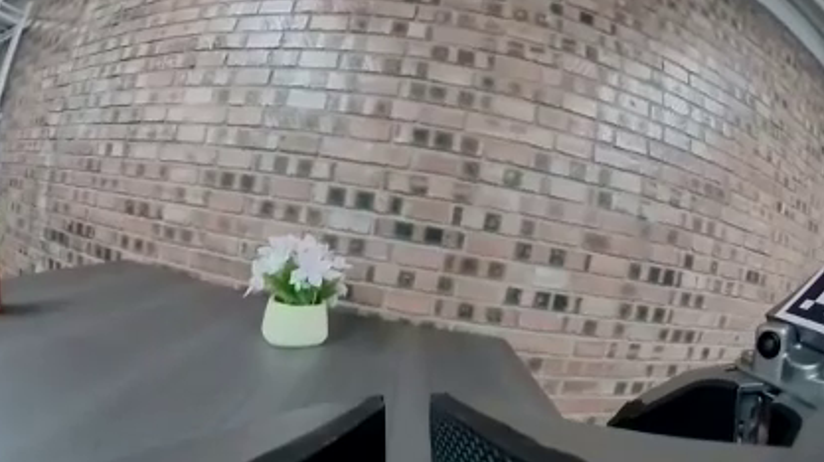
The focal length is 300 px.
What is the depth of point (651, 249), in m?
0.74
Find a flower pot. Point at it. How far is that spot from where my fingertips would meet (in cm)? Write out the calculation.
Where the fingertips would meet: at (432, 379), depth ≈ 11.0 cm
Flower pot: at (287, 324), depth ≈ 50.0 cm
Ahead = object depth - fingertip depth = 50.0 - 11.0 = 39.0 cm
Right of the fingertips ≈ -23.0 cm
Down from the fingertips ≈ 9.3 cm
Total distance = √(ahead² + right² + down²) = √(39.0² + (-23.0)² + 9.3²) = 46.2 cm
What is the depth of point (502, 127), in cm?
71.9
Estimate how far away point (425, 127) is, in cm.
72.2
